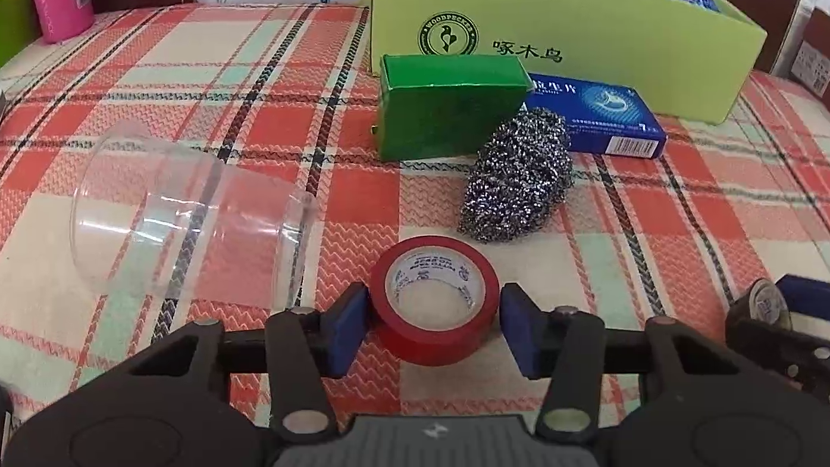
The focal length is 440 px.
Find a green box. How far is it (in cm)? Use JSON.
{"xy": [451, 106], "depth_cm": 18.9}
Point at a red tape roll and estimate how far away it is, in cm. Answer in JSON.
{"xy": [435, 305], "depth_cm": 15.4}
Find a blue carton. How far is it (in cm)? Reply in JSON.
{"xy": [605, 115], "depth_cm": 24.5}
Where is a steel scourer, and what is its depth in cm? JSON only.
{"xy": [515, 181], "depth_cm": 18.0}
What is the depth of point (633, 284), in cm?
18.2
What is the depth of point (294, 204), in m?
0.193
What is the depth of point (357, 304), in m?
0.129
